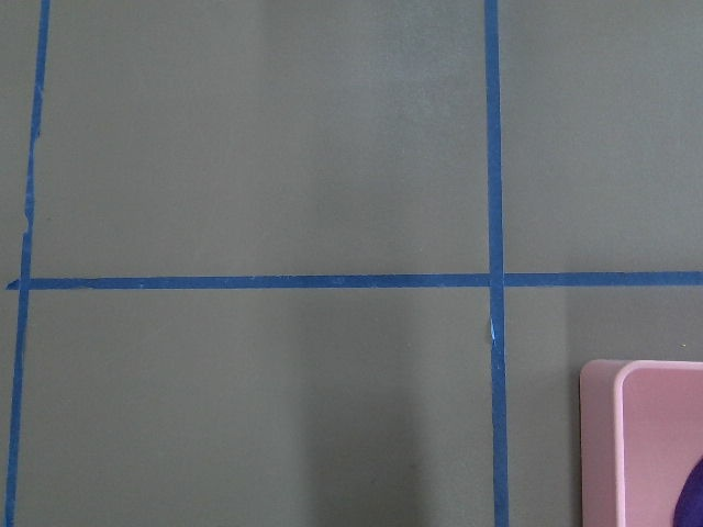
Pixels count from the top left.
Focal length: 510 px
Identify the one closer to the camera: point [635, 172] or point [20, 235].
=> point [635, 172]
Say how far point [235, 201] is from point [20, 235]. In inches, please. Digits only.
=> 8.0
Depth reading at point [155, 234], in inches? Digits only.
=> 17.0
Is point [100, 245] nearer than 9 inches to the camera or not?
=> No
